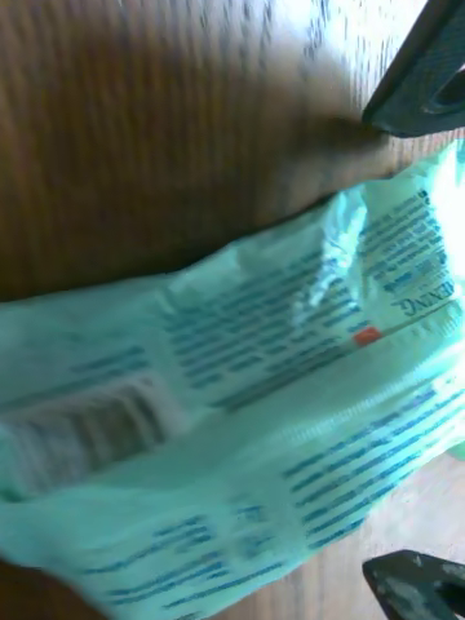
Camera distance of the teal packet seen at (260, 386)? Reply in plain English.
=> Close to 77 mm.
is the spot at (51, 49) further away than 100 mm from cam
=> Nope
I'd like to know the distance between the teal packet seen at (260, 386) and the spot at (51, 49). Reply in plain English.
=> Just about 67 mm.
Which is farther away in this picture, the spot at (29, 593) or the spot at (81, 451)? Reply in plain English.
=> That's the spot at (29, 593).
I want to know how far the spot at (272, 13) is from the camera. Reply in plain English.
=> The spot at (272, 13) sits about 84 mm away.
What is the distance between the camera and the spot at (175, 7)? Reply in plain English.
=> The spot at (175, 7) sits about 77 mm away.
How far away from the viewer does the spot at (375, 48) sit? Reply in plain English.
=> Around 94 mm.
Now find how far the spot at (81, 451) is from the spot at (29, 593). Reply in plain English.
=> It's about 61 mm.
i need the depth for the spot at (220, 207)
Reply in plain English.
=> It's roughly 90 mm from the lens.
